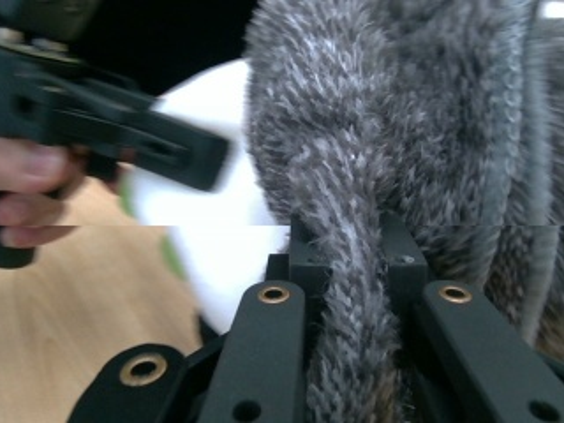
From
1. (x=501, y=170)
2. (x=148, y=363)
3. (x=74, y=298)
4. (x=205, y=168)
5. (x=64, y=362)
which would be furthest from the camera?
(x=74, y=298)

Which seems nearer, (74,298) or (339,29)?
(339,29)

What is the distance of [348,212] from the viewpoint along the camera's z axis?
83 mm

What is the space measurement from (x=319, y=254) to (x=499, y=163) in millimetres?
47

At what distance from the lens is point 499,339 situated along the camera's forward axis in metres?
0.059

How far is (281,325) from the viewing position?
2.60 inches

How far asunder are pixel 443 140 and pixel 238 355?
7.4 cm

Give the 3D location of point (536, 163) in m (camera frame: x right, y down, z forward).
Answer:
(0.060, -0.012, 0.086)

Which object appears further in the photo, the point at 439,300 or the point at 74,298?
the point at 74,298

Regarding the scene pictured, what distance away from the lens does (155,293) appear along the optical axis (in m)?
0.289

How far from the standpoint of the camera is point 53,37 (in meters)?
0.180

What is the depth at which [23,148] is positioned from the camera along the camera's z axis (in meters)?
0.158

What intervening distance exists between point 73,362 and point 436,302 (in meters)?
0.265

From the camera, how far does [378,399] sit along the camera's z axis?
0.074 metres

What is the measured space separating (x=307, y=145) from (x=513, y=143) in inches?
1.86

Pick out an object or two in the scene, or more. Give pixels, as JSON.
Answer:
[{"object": "grey cloth", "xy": [395, 133]}]

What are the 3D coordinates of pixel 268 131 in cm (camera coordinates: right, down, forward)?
(-0.3, -2.0, 9.5)

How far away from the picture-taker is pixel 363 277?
0.079 metres
